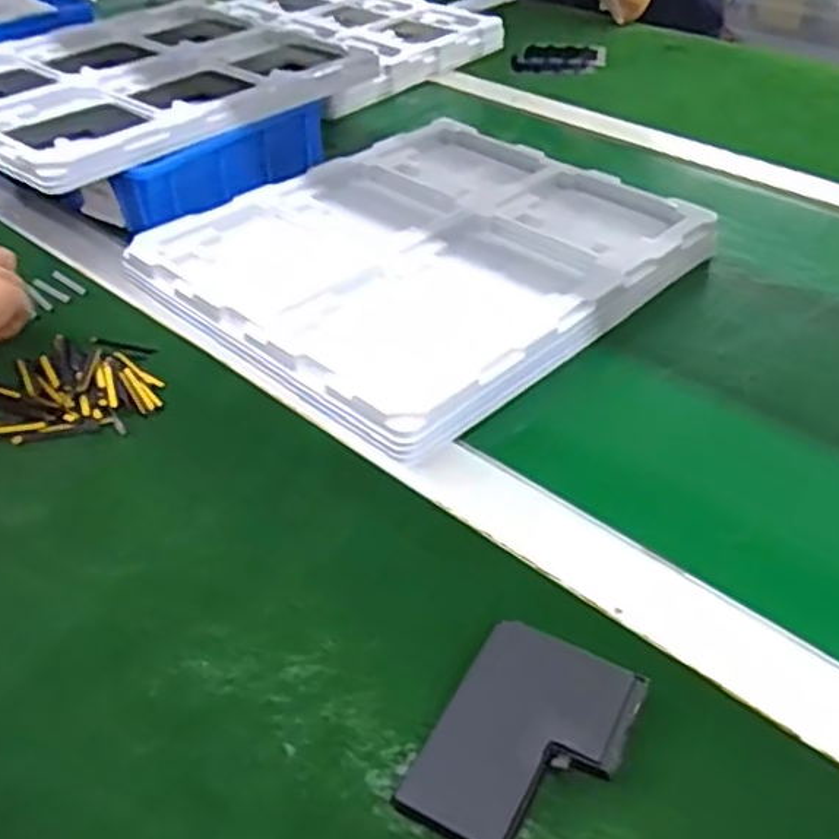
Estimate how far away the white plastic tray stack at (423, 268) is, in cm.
60.5
